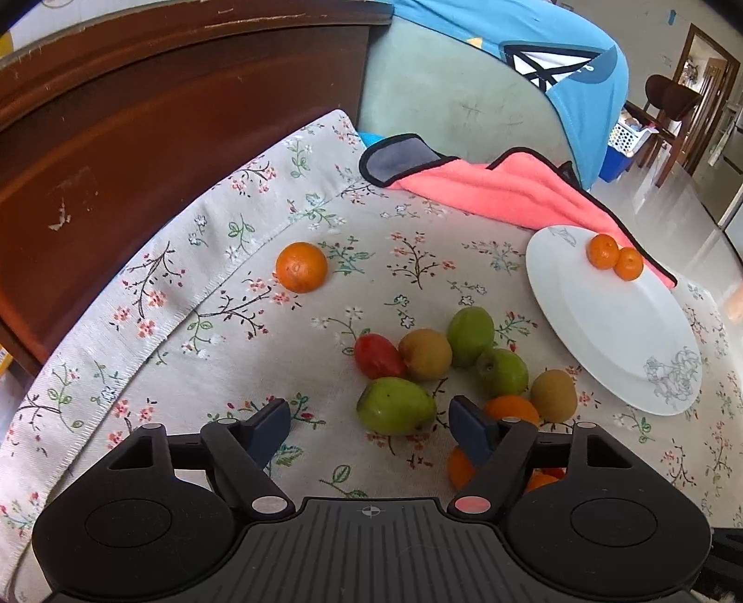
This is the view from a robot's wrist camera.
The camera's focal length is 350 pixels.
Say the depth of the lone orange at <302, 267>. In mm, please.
199 mm
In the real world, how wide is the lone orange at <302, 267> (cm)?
3.2 cm
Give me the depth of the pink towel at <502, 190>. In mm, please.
297 mm
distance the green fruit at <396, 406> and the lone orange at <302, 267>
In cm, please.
9.9 cm
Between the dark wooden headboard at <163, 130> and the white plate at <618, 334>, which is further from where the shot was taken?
the white plate
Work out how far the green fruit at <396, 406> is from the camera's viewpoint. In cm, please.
15.0 cm
